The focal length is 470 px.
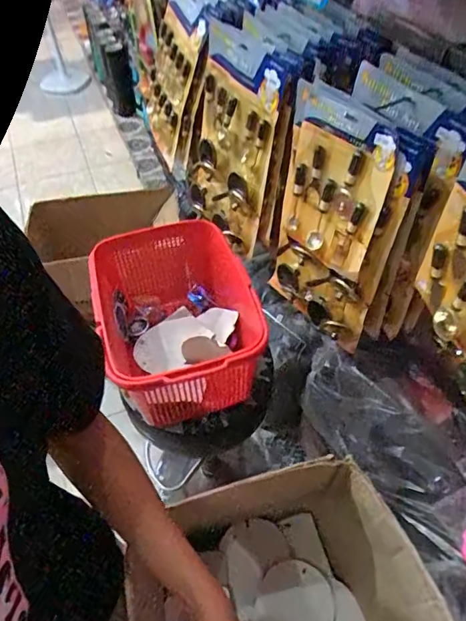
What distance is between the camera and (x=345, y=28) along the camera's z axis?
3.290ft

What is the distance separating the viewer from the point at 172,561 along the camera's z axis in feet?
1.571

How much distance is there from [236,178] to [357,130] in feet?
1.374

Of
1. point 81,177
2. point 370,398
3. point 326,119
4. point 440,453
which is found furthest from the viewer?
point 81,177

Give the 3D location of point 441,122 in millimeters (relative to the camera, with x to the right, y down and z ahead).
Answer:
(327, -295, 735)

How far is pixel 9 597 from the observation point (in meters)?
0.370

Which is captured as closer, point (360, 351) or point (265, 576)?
point (265, 576)

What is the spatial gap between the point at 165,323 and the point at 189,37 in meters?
0.725

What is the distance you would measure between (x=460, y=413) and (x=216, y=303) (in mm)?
614

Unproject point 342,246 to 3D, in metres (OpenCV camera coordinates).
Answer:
(0.205, -0.119, 0.873)

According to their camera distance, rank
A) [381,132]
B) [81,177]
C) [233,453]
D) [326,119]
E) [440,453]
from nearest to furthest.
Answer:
[381,132], [326,119], [440,453], [233,453], [81,177]

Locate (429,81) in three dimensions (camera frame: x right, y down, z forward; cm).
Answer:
(36.4, -42.4, 86.7)

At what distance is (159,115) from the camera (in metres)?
1.376

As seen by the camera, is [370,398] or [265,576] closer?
[265,576]

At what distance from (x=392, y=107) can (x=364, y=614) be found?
0.821 meters

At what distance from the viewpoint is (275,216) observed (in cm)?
114.7

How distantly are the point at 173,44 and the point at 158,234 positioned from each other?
0.540 m

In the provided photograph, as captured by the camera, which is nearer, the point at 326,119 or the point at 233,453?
the point at 326,119

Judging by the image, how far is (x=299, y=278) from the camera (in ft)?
3.489

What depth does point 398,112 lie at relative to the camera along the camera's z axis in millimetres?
789

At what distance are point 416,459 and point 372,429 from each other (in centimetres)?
11.5

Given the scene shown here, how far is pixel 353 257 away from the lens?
864 millimetres

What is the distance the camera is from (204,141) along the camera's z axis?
1.170m
